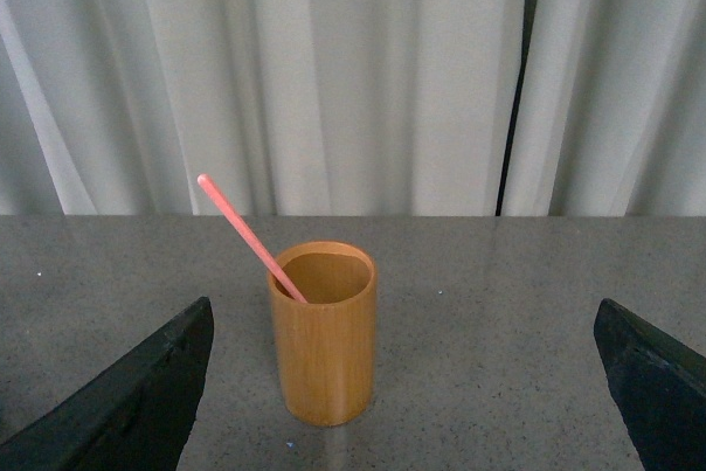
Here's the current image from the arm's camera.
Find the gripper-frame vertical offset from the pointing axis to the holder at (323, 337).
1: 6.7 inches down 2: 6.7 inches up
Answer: 1: 6.7 inches down
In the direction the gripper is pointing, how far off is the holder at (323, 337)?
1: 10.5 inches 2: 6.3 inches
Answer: 2: 6.3 inches
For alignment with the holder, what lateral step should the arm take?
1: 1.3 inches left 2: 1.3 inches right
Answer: 1: 1.3 inches left
